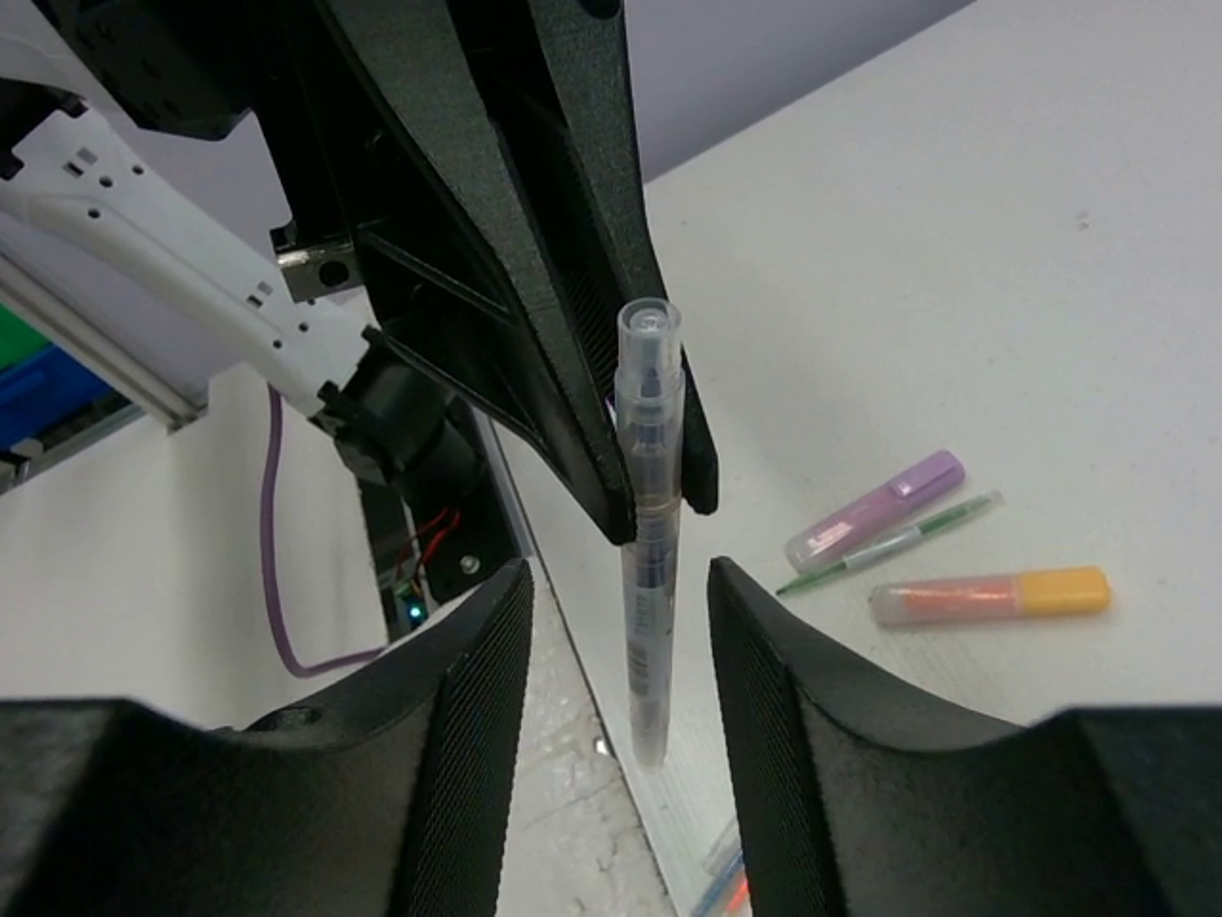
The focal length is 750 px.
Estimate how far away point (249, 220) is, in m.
0.675
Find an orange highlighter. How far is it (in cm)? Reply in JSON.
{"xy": [1041, 593], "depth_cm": 39.4}
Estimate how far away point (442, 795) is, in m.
0.084
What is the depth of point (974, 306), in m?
0.528
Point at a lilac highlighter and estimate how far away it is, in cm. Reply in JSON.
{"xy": [936, 476], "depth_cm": 45.2}
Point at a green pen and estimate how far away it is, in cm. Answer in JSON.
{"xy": [909, 535], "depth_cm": 44.8}
